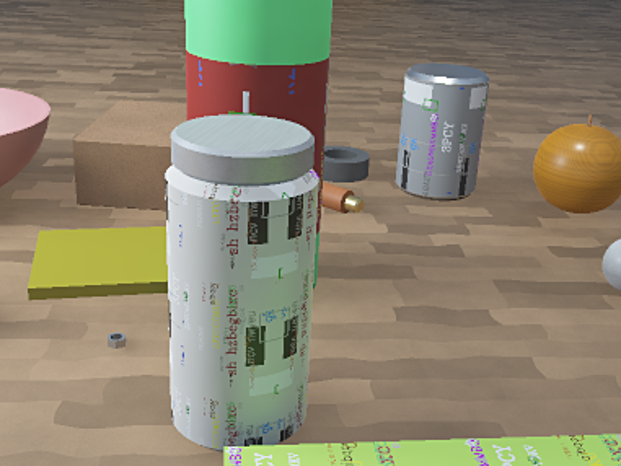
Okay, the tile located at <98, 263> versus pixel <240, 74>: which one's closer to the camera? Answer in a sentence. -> Of pixel <240, 74> and the tile located at <98, 263>, the one nearer the lens is pixel <240, 74>.
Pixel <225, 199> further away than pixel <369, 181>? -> No
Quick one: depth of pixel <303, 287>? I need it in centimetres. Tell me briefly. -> The camera sees pixel <303, 287> at a depth of 37.7 cm.
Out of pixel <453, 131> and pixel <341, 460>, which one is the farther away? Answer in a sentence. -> Of pixel <453, 131> and pixel <341, 460>, the one with the larger depth is pixel <453, 131>.
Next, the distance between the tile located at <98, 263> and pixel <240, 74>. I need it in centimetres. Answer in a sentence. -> The real-world distance between the tile located at <98, 263> and pixel <240, 74> is approximately 17.5 cm.
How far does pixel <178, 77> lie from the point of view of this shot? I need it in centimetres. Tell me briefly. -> The picture puts pixel <178, 77> at a depth of 115.8 cm.
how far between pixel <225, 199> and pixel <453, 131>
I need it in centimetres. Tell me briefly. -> Going straight from pixel <225, 199> to pixel <453, 131> covers 41.2 cm.
